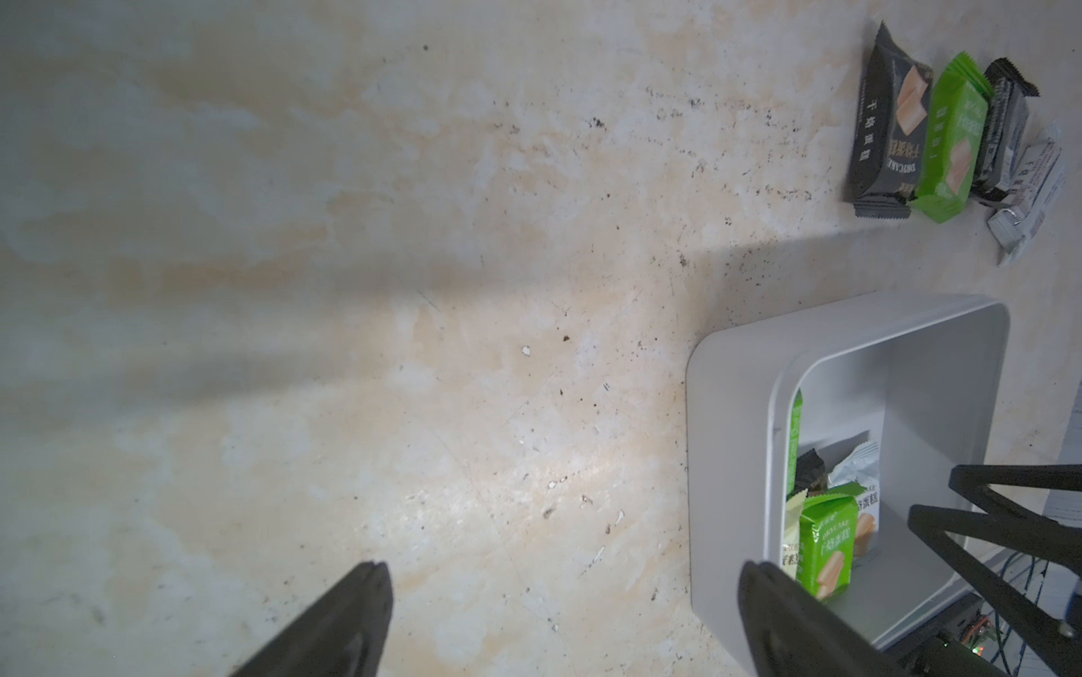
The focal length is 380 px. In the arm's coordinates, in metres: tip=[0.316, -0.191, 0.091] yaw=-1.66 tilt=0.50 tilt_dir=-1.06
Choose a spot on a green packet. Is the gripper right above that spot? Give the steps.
Green packet: pixel (963, 88)
Spot straight below the gripper: (473, 438)
Gap right in the picture ≈ 0.297 m
Gap up in the picture ≈ 0.164 m
Picture right, in the arm's axes = (cos(yaw), sin(yaw)) = (cos(-1.66), sin(-1.66)) = (-0.089, -0.996)
Picture up, in the arm's axes = (-sin(yaw), cos(yaw)) = (0.996, -0.089)
Move = gap right × picture right + gap up × picture up = 0.297 × (-0.089, -0.996) + 0.164 × (0.996, -0.089) = (0.137, -0.310) m
Target = tip + move = (0.316, -0.191) + (0.137, -0.310) = (0.453, -0.501) m
Distance to move = √(0.137² + (-0.310)²) = 0.339 m
Lined up (within 0.02 m)? 0.339 ≥ 0.02, so no
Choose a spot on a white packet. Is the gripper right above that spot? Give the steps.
White packet: pixel (858, 469)
Spot straight below the gripper: (473, 438)
Gap right in the picture ≈ 0.266 m
Gap up in the picture ≈ -0.064 m
Picture right, in the arm's axes = (cos(yaw), sin(yaw)) = (cos(-1.66), sin(-1.66)) = (-0.089, -0.996)
Picture up, in the arm's axes = (-sin(yaw), cos(yaw)) = (0.996, -0.089)
Move = gap right × picture right + gap up × picture up = 0.266 × (-0.089, -0.996) + (-0.064) × (0.996, -0.089) = (-0.087, -0.259) m
Target = tip + move = (0.316, -0.191) + (-0.087, -0.259) = (0.229, -0.450) m
Distance to move = √((-0.087)² + (-0.259)²) = 0.273 m
Lined up (within 0.02 m)? 0.273 ≥ 0.02, so no
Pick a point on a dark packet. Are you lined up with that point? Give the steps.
Dark packet: pixel (896, 86)
Spot straight below the gripper: (473, 438)
Gap right in the picture ≈ 0.233 m
Gap up in the picture ≈ 0.156 m
Picture right, in the arm's axes = (cos(yaw), sin(yaw)) = (cos(-1.66), sin(-1.66)) = (-0.089, -0.996)
Picture up, in the arm's axes = (-sin(yaw), cos(yaw)) = (0.996, -0.089)
Move = gap right × picture right + gap up × picture up = 0.233 × (-0.089, -0.996) + 0.156 × (0.996, -0.089) = (0.135, -0.246) m
Target = tip + move = (0.316, -0.191) + (0.135, -0.246) = (0.451, -0.437) m
Distance to move = √(0.135² + (-0.246)²) = 0.281 m
Lined up (within 0.02 m)? 0.281 ≥ 0.02, so no
